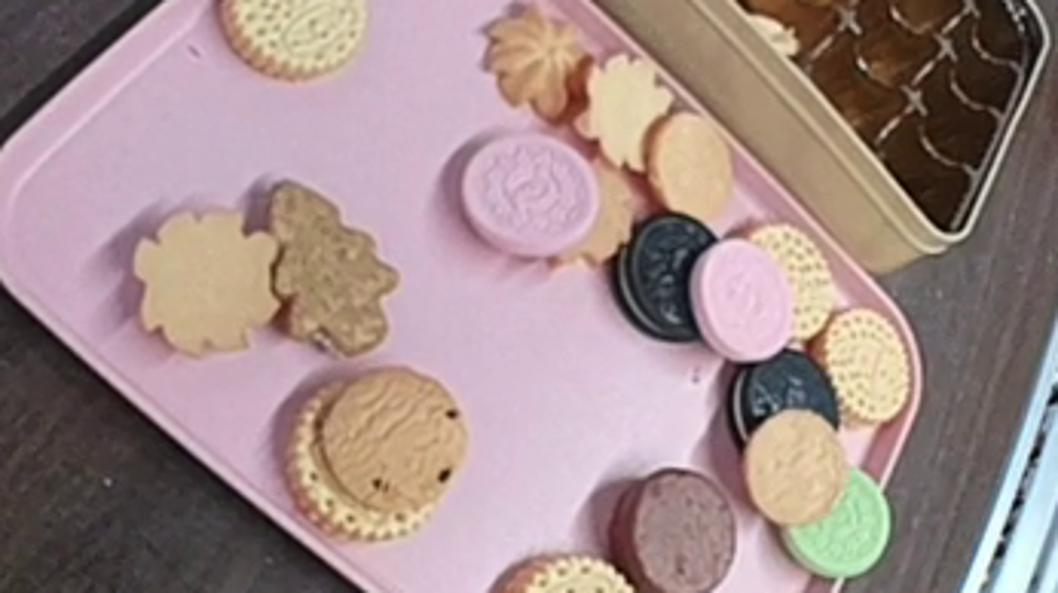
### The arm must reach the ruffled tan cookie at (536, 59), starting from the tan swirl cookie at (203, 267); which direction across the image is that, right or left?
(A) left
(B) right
(B) right

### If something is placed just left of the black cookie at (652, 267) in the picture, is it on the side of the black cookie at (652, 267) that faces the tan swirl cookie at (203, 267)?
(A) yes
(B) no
(A) yes

